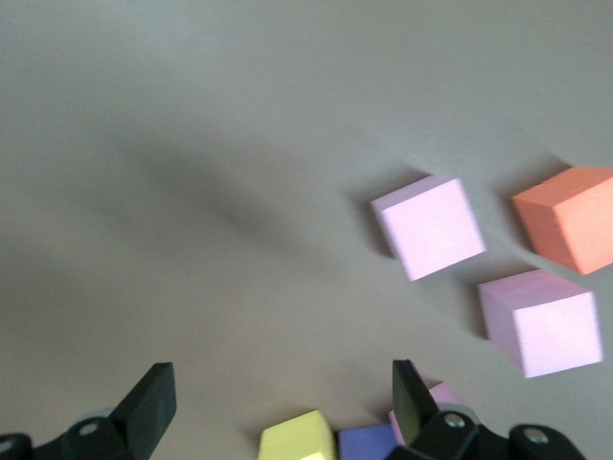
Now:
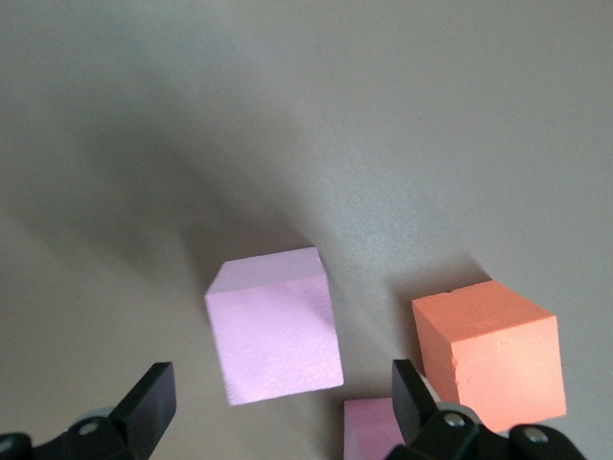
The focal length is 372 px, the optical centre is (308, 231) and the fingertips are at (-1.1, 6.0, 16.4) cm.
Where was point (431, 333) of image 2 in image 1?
[533, 211]
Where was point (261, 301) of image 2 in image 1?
[418, 206]
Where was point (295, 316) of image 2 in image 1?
[441, 211]
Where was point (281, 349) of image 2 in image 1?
[437, 235]
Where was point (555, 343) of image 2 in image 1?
out of view
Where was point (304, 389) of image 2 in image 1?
[458, 260]
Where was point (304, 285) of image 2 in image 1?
[442, 188]
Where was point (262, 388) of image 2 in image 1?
[430, 264]
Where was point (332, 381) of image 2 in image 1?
[476, 250]
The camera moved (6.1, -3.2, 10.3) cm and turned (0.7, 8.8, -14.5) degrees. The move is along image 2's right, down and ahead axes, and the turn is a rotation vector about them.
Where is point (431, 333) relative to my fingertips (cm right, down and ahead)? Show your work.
Match in image 1: (533, 211)
Lens distortion: small
With the camera's turn undone = (533, 211) rotated by (-0.7, -8.8, 14.5) degrees = (459, 263)
Parallax in y = 263 - 333 = -70 px
Pixels from centre = 263 - 231 = 32 px
Depth = (focal length * move down - pixels from centre * move ahead) / parallax = (372 * (-3.2) - 32 * 10.3) / (-70) = (-1190.4 - 329.6) / (-70) = -1520 / (-70) = 21.7 cm
Right of the camera = (x - centre x) * depth / focal length = (431 - 308) * 21.7 / 372 = 7.2 cm
Down from the camera = (y - centre y) * depth / focal length = (333 - 231) * 21.7 / 372 = 6.0 cm
Offset = (right, down, depth) - fingertips = (7.2, 6.0, 21.7) - (-1.1, 6.0, 16.4) = (8.3, 0.0, 5.3) cm
Would the fingertips close on that exact spot? no
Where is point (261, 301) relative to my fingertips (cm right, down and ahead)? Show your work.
Match in image 1: (418, 206)
Lens distortion: small
With the camera's turn undone = (418, 206) rotated by (-0.7, -8.8, 14.5) degrees = (361, 232)
Parallax in x = 361 - 261 = 100 px
Pixels from centre = 361 - 308 = 53 px
Depth = (focal length * move right - pixels from centre * move ahead) / parallax = (372 * 6.1 - 53 * 10.3) / 100 = (2269.2 - 545.9) / 100 = 1723.3 / 100 = 17.2 cm
Right of the camera = (x - centre x) * depth / focal length = (261 - 308) * 17.2 / 372 = -2.2 cm
Down from the camera = (y - centre y) * depth / focal length = (301 - 231) * 17.2 / 372 = 3.2 cm
Offset = (right, down, depth) - fingertips = (-2.2, 3.2, 17.2) - (-1.1, 6.0, 16.4) = (-1.1, -2.8, 0.8) cm
Would the fingertips close on that exact spot? no
